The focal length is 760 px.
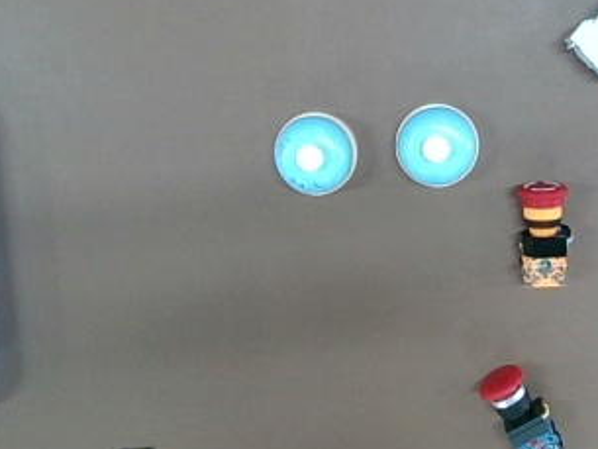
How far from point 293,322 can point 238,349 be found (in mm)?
52

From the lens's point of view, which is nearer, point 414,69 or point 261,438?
point 414,69

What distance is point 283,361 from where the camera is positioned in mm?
640

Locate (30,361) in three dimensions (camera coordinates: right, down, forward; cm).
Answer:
(-22.0, 11.4, 68.8)

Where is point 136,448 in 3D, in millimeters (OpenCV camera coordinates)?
(-134, 188, 683)

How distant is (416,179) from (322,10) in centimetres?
14.9

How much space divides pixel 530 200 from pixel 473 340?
0.420 ft

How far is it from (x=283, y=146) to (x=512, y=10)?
0.200m

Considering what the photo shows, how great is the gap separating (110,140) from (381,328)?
26.3cm

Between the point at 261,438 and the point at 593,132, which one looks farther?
the point at 261,438

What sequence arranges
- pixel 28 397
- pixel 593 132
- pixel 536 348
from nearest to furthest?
1. pixel 593 132
2. pixel 536 348
3. pixel 28 397

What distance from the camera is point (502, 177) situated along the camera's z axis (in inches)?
22.55

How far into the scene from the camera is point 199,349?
25.75 inches

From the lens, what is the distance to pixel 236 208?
0.624 metres

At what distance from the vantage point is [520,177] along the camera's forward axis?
570 mm

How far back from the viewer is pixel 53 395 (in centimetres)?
69.0

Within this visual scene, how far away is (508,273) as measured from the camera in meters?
0.586

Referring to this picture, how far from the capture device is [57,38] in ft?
2.059

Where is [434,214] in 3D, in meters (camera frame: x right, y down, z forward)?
(0.107, -0.008, 0.590)

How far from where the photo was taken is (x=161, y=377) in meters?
0.666

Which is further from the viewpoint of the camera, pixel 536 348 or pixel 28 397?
pixel 28 397

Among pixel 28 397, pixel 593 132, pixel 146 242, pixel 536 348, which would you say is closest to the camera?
pixel 593 132

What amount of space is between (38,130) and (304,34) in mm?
230
